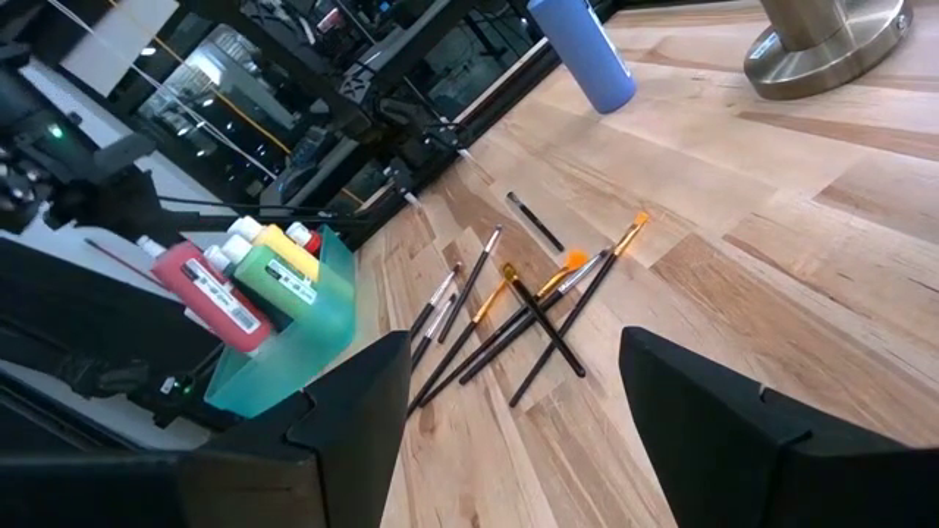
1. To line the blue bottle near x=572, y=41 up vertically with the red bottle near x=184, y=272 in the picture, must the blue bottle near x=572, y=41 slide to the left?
yes
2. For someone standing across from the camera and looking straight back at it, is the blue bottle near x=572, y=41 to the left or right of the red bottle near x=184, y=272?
left
